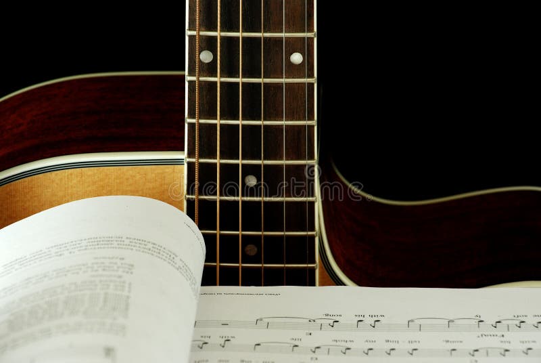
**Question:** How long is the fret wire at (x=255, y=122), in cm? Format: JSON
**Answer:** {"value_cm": 5}

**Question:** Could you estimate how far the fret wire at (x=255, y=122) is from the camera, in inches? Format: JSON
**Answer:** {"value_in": 15}

